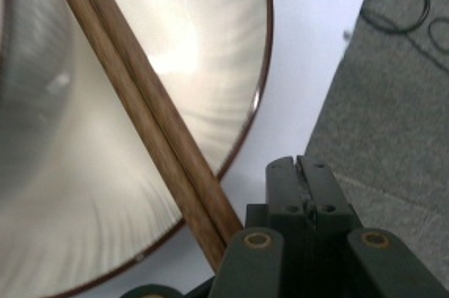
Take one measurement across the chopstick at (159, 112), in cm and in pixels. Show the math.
Real size ≈ 1.1 cm
Endpoints: (135, 126), (174, 105)
Apparent size = √((174 - 135)² + (126 - 105)²) = 44 px
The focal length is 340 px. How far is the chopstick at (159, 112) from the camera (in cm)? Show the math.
Depth = focal length × real size / apparent size = 340 × 1.1 / 44 = 8.5 cm
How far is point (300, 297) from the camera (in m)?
0.081
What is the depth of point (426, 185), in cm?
82.8
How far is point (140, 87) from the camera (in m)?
0.090
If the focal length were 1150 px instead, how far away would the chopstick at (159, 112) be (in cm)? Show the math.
Depth = focal length × real size / apparent size = 1150 × 1.1 / 44 = 28.8 cm
